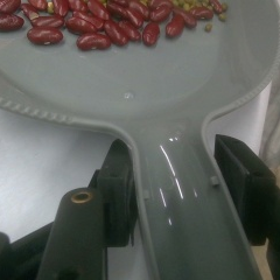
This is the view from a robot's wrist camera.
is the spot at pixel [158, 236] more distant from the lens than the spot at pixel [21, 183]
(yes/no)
no

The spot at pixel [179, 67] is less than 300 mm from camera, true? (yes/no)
yes

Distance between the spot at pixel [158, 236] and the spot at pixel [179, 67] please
~100 mm

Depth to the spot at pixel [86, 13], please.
~133 mm

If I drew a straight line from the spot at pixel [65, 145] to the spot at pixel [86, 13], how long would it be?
~71 mm

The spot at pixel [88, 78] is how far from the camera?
~119 mm

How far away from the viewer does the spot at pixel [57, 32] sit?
~120 mm

